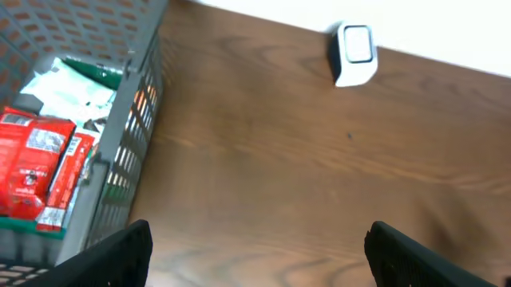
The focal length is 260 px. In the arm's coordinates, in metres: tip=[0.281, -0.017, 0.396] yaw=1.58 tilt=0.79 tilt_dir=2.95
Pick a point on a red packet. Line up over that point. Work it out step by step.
Red packet: pixel (36, 172)
Going straight down, the gripper lands at: (211, 228)
Gap right in the picture ≈ -0.261 m
Gap up in the picture ≈ 0.074 m
Picture right, in the arm's axes = (cos(yaw), sin(yaw)) = (cos(1.58), sin(1.58)) = (-0.009, 1.000)
Picture up, in the arm's axes = (-sin(yaw), cos(yaw)) = (-1.000, -0.009)
Move = gap right × picture right + gap up × picture up = -0.261 × (-0.009, 1.000) + 0.074 × (-1.000, -0.009) = (-0.072, -0.262) m
Goal = tip + move = (0.281, -0.017) + (-0.072, -0.262) = (0.209, -0.279) m
Distance to move = √((-0.072)² + (-0.262)²) = 0.272 m
Lined up to begin with (within 0.02 m)? 0.272 ≥ 0.02, so no
